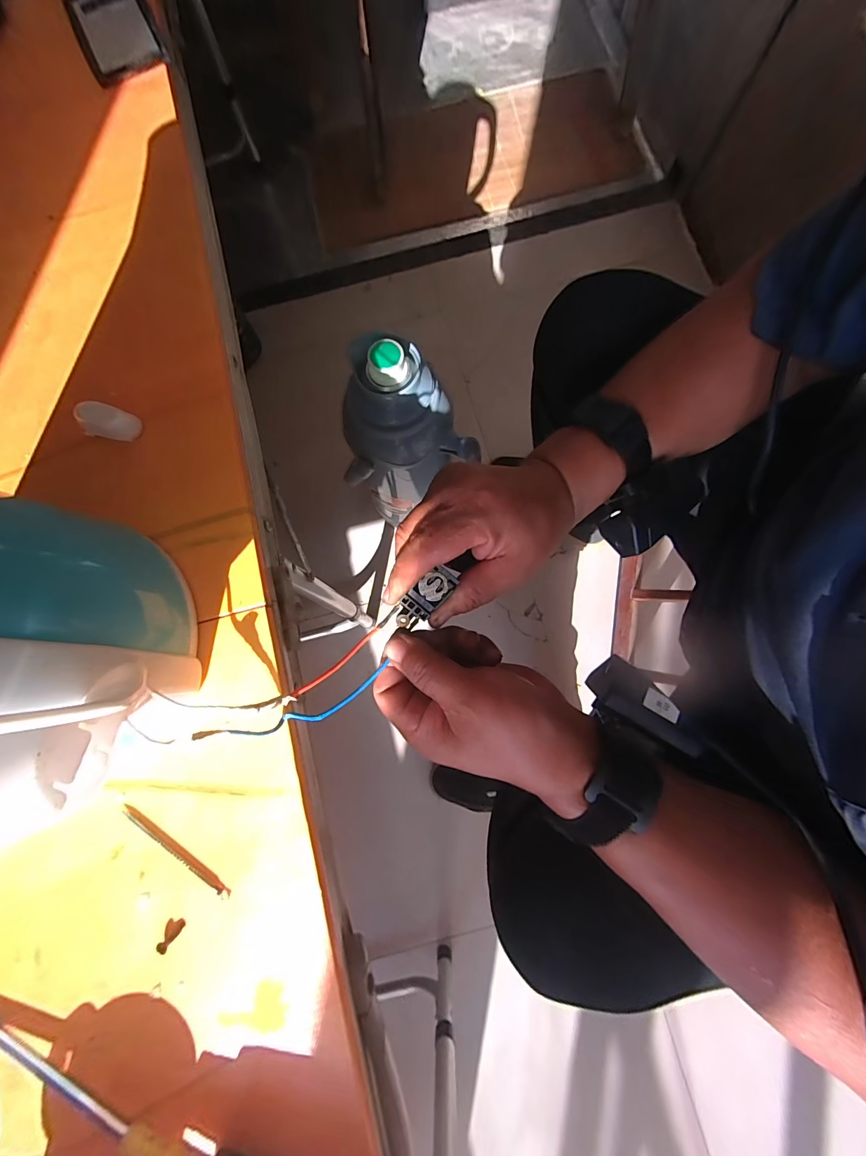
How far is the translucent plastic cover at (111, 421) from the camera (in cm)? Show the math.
Edges: (72, 414), (142, 429)
Physical span ≈ 4.7 cm
Span in the image = √((142 - 72)² + (429 - 414)²) = 72 px
Focal length ≈ 390 px
Depth = focal length × physical span / span in the image = 390 × 4.7 / 72 = 25.5 cm
